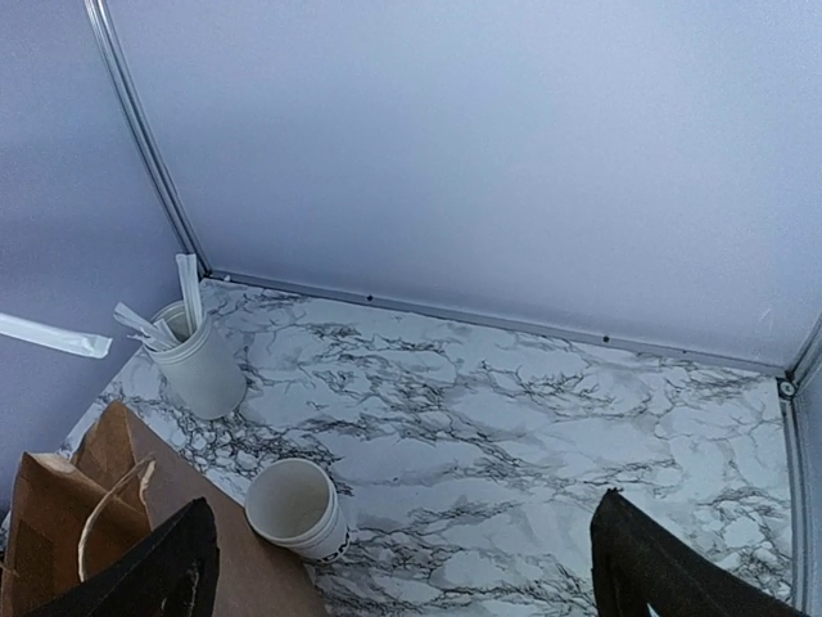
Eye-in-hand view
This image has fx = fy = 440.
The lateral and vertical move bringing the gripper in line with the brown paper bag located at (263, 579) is 110 millimeters left and 241 millimeters down.
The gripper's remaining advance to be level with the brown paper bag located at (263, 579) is 111 millimeters.
